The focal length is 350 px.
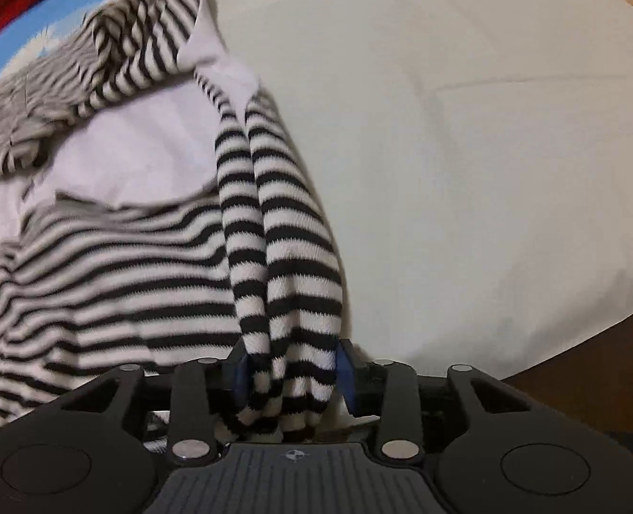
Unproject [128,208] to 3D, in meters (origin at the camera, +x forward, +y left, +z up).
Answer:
(0.219, 0.128, 0.034)

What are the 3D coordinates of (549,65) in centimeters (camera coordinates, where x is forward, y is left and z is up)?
(24.0, -21.6, 17.5)

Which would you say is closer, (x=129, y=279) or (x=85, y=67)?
(x=129, y=279)

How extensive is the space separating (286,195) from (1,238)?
10.98 inches

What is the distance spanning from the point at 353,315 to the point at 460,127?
14.9 cm

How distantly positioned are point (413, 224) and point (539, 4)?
0.365 meters

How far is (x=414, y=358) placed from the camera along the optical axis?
169 mm

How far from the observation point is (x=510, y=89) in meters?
0.231

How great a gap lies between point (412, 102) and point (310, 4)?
0.179 meters

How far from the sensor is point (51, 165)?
246 mm

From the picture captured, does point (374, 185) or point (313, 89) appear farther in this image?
point (313, 89)

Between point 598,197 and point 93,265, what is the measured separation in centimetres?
34.1

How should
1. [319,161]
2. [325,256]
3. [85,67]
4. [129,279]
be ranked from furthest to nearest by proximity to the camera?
1. [85,67]
2. [319,161]
3. [129,279]
4. [325,256]

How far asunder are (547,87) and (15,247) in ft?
1.527

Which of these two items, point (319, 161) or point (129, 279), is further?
point (319, 161)

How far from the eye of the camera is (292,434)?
0.453 ft

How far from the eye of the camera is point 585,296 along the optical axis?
167 millimetres

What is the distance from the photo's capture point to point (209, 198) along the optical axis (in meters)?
0.209

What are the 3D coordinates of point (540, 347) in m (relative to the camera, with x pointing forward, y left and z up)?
(0.162, -0.122, -0.048)

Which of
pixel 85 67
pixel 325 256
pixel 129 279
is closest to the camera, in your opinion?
pixel 325 256

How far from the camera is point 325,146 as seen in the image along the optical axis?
8.86 inches

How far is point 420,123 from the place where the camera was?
0.737 ft

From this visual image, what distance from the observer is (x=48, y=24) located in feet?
1.449
